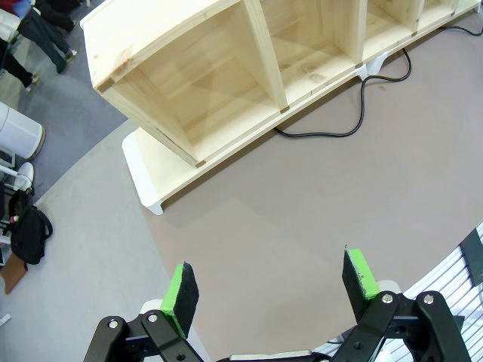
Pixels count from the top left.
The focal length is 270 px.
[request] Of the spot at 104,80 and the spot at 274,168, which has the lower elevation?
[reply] spot at 274,168
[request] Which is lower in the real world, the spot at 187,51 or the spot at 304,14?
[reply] spot at 304,14
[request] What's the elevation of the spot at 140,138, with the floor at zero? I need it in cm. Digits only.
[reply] 5.7
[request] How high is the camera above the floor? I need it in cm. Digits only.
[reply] 51.1
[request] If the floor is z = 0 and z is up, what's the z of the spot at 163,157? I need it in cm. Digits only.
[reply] 5.6
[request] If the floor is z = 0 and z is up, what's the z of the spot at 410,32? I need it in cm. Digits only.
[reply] 6.7
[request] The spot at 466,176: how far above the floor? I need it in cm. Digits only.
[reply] 0.0
